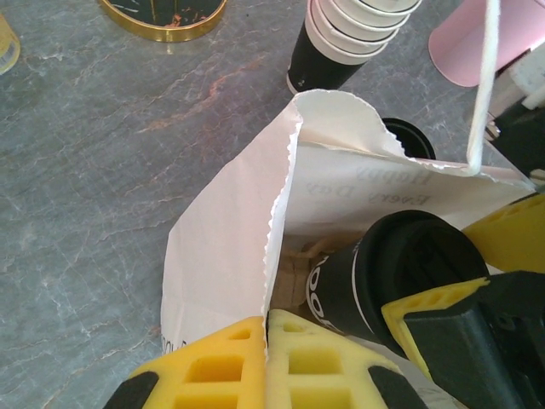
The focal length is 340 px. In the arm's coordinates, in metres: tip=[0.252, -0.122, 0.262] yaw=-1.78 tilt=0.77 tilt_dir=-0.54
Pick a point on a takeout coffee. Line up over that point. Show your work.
Takeout coffee: at (375, 272)
Going straight down, the gripper lands at: (197, 306)
Gap right in the picture: about 0.081 m
Gap up in the picture: about 0.021 m
Picture right, in the arm's axes = (cos(yaw), sin(yaw)) = (cos(-1.78), sin(-1.78)) = (-0.208, -0.978)
Picture up, in the arm's axes = (-sin(yaw), cos(yaw)) = (0.978, -0.208)
Move = gap right * picture right + gap up * picture up = 0.081 * (-0.208, -0.978) + 0.021 * (0.978, -0.208) = (0.004, -0.084) m
New position = tip + move = (0.252, -0.122) + (0.004, -0.084) = (0.256, -0.206) m
Distance to move = sqrt(0.004^2 + (-0.084)^2) = 0.084 m
Lined up before moving (within 0.02 m)? 0.084 >= 0.02, so no
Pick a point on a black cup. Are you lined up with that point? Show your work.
Black cup: at (345, 37)
Going straight down, the gripper lands at: (197, 306)
Gap right in the picture: about 0.106 m
Gap up in the picture: about 0.228 m
Picture right, in the arm's axes = (cos(yaw), sin(yaw)) = (cos(-1.78), sin(-1.78)) = (-0.208, -0.978)
Picture up, in the arm's axes = (-sin(yaw), cos(yaw)) = (0.978, -0.208)
Move = gap right * picture right + gap up * picture up = 0.106 * (-0.208, -0.978) + 0.228 * (0.978, -0.208) = (0.201, -0.151) m
New position = tip + move = (0.252, -0.122) + (0.201, -0.151) = (0.453, -0.273) m
Distance to move = sqrt(0.201^2 + (-0.151)^2) = 0.251 m
Lined up (within 0.02 m)? 0.251 >= 0.02, so no
